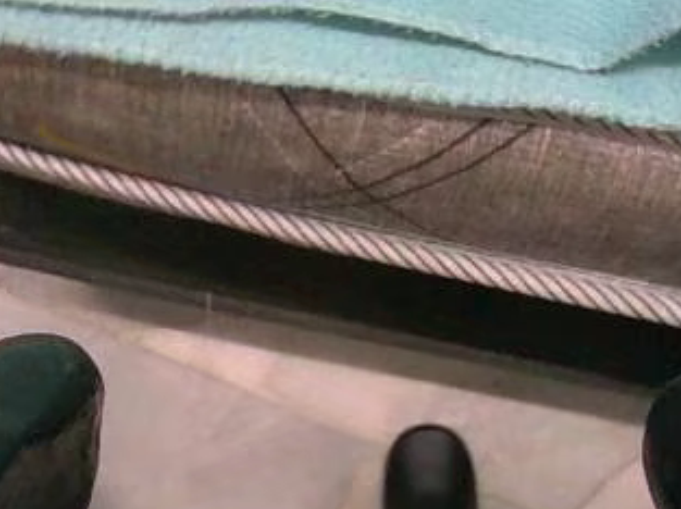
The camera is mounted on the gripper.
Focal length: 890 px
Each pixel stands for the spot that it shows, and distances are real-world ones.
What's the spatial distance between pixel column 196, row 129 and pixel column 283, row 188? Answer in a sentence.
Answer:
They're about 3.2 cm apart.
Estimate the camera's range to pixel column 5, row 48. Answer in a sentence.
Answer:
That's 24.2 cm.
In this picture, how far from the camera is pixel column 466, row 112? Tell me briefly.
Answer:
About 23.2 cm from the camera.
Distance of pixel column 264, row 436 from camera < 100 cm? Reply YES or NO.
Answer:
YES
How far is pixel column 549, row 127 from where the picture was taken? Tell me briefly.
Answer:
Depth: 23.1 cm.
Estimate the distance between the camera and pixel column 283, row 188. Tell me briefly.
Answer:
Estimated at 26.5 cm.
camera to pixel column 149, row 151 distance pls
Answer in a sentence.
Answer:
Pixel column 149, row 151 sits about 26.2 cm away.
